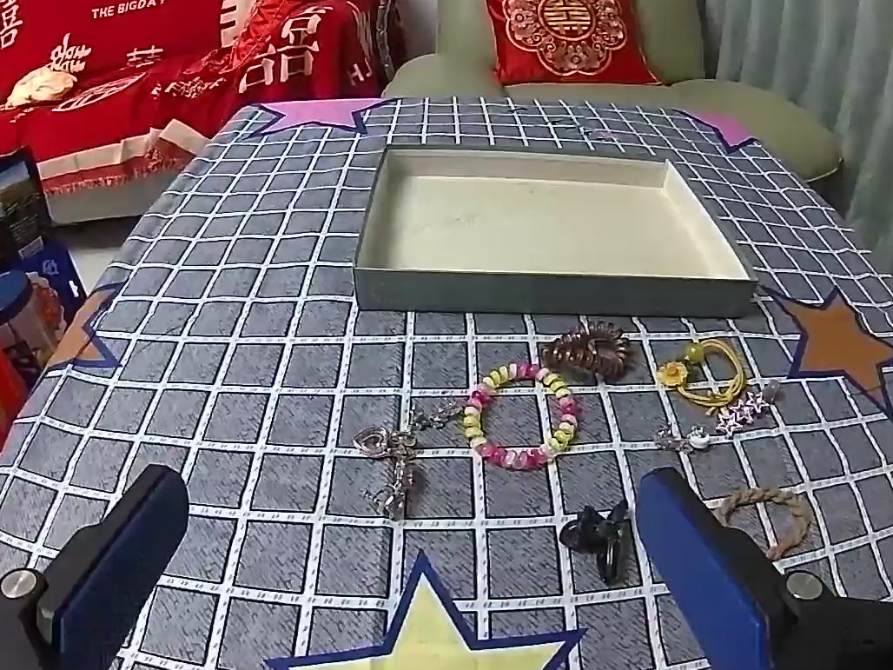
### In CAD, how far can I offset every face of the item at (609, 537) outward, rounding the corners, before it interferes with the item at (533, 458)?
40 millimetres

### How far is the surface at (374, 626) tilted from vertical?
90 deg

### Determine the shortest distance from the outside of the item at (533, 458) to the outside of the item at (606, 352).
11 millimetres

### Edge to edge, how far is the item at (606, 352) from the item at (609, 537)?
93 millimetres

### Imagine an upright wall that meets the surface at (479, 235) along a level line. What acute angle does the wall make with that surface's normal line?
1 deg

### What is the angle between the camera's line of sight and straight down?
47 deg

